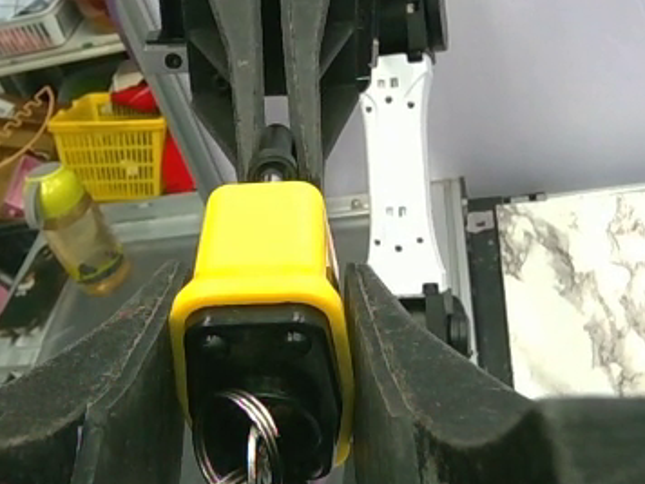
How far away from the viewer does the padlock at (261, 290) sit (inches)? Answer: about 4.3 inches
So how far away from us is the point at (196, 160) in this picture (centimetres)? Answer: about 83.4 centimetres
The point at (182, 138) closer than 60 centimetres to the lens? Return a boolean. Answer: false
